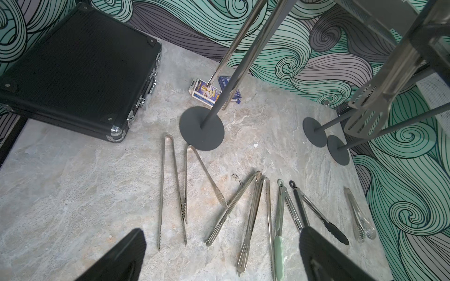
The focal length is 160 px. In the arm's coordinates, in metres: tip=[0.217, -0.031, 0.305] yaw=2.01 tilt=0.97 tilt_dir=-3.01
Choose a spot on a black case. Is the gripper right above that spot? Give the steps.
Black case: at (78, 84)
Where the gripper would land: (166, 225)
Offset right in the image ≈ -0.219 m
Offset up in the image ≈ 0.253 m
Image right, in the arm's axes = (cos(yaw), sin(yaw)) = (cos(2.01), sin(2.01)) = (-0.425, 0.905)
Image up, in the arm's axes = (-sin(yaw), cos(yaw)) = (-0.905, -0.425)
Move = offset right × image right + offset up × image up = -0.219 × (-0.425, 0.905) + 0.253 × (-0.905, -0.425) = (-0.136, -0.306) m
New position = tip + move = (0.217, -0.031) + (-0.136, -0.306) = (0.081, -0.337) m
Length of the move = √((-0.136)² + (-0.306)²) = 0.335 m
Lined up (within 0.02 m)? 0.335 ≥ 0.02, so no
